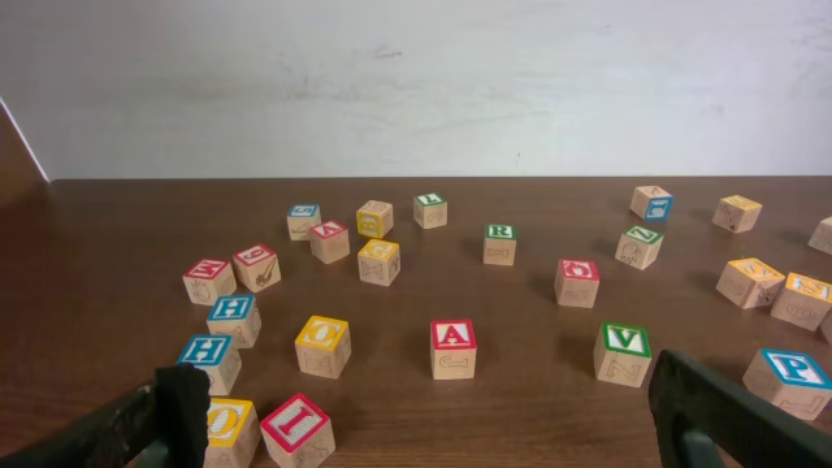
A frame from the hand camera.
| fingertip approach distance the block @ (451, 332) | 17.3cm |
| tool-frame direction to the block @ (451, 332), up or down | down |
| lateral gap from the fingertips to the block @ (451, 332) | right by 2.5cm |
